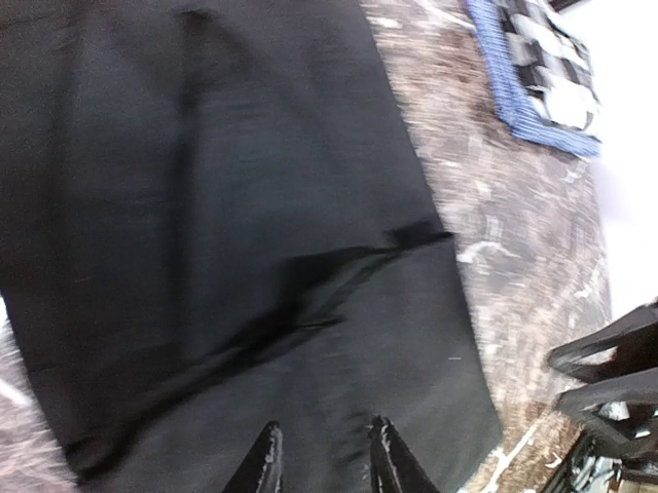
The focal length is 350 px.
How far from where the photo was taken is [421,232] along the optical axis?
22.6cm

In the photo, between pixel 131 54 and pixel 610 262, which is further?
pixel 610 262

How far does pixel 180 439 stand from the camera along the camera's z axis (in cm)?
12.9

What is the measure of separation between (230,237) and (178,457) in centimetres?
10.5

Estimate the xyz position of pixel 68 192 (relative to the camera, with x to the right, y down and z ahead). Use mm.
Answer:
(-114, -25, 131)

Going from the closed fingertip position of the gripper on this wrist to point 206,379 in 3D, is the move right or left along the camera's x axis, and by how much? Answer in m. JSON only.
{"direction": "left", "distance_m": 0.053}

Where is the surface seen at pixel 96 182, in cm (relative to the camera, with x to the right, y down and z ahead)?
(-10.3, -3.0, 13.8)

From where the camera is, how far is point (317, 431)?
0.524 feet

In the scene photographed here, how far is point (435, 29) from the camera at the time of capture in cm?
28.5

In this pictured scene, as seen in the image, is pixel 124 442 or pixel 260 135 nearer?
pixel 124 442

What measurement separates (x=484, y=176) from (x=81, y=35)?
31.7cm

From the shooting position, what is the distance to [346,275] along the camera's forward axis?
184 millimetres

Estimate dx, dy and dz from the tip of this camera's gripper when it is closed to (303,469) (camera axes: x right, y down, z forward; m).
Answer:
(-0.010, 0.056, 0.058)

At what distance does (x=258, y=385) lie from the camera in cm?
14.9

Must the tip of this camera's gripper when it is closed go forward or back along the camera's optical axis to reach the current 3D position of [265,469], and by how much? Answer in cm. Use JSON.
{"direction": "back", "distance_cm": 2.6}

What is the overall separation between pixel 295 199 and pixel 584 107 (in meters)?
0.39

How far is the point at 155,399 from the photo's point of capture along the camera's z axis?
13.5cm

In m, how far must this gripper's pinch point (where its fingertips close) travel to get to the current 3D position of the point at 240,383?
0.07

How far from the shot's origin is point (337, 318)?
17.7cm

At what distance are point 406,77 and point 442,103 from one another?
0.137 feet

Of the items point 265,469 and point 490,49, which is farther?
point 490,49

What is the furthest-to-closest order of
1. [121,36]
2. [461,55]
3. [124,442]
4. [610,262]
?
[610,262] → [461,55] → [121,36] → [124,442]

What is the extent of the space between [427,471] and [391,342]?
0.10 meters

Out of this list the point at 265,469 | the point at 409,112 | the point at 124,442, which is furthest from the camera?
the point at 409,112

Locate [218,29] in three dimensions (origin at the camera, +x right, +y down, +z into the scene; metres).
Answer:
(-0.060, -0.129, 0.175)

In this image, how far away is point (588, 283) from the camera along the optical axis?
0.41m

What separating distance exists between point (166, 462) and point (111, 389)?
40 millimetres
